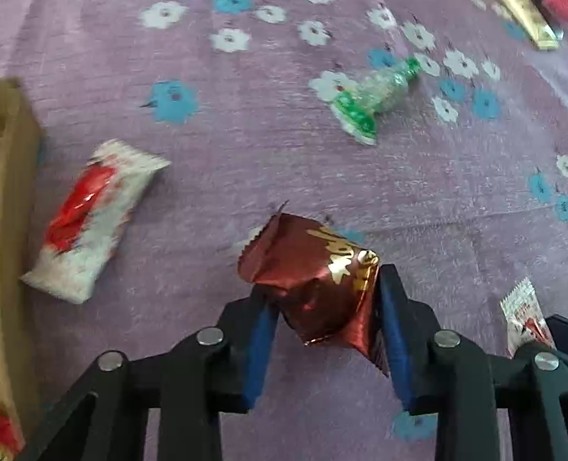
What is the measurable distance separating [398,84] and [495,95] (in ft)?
0.295

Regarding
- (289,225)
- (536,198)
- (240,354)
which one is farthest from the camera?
(536,198)

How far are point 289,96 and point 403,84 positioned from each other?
6.2cm

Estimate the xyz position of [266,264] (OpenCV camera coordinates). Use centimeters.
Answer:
(-0.6, 1.1, 10.6)

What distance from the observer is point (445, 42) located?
190mm

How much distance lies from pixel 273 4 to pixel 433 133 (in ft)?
0.412

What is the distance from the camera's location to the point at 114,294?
0.408 ft

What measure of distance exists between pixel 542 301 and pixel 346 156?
0.470 feet

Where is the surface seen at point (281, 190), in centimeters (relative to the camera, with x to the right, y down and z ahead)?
(-0.1, -1.7, 14.6)

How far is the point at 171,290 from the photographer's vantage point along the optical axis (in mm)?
129

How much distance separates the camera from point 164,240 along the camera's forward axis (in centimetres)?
13.3

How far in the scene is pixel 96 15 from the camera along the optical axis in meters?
0.154

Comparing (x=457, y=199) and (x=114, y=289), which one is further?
(x=457, y=199)

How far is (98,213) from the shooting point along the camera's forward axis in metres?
0.115

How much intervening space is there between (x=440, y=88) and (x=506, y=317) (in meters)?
0.139

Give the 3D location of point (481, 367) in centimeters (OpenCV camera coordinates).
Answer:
(4.3, 3.3, 6.4)

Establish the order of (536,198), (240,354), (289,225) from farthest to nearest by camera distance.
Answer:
(536,198) > (289,225) > (240,354)

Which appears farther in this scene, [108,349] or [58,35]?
[58,35]

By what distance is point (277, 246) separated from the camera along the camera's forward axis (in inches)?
4.27

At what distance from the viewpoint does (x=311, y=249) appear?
106 mm

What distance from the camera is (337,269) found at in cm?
10.3

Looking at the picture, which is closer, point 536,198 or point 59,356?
point 59,356

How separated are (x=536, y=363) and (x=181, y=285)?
0.401 ft
